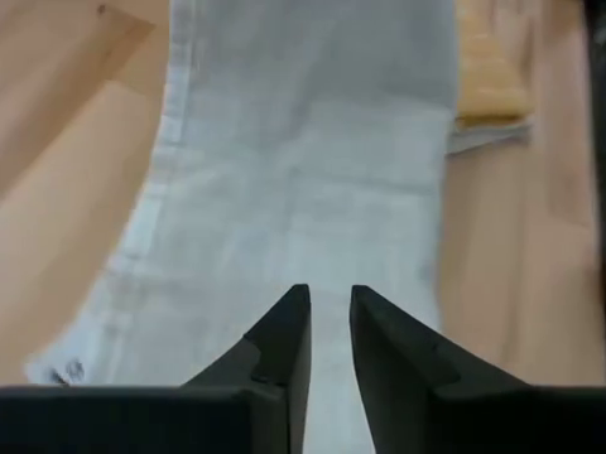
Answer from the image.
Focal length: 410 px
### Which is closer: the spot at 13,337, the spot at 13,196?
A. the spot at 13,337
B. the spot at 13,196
A

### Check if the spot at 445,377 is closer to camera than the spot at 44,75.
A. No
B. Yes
B

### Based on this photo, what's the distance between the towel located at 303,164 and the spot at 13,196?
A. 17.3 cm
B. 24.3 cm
A

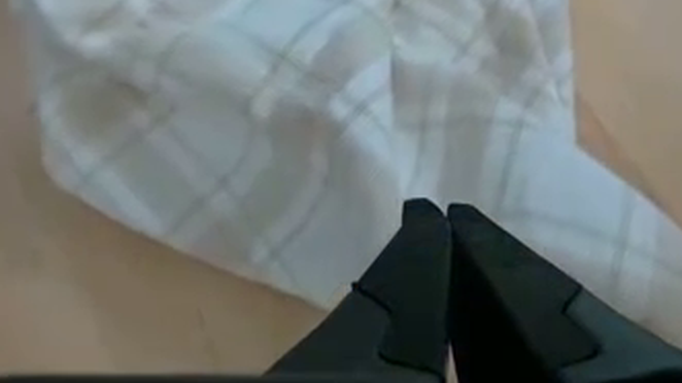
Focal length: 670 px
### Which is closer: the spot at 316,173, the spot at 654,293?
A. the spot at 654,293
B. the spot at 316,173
A

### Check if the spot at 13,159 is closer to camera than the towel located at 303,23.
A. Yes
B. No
B

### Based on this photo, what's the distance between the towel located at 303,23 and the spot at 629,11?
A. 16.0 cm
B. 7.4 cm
A

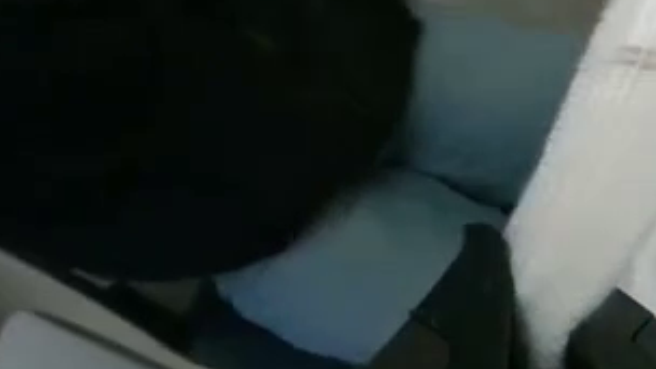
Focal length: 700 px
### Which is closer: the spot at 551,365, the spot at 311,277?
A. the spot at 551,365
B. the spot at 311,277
A

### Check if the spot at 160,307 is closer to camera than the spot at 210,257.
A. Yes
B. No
B

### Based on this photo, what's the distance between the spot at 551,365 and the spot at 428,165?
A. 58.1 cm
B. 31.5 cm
A

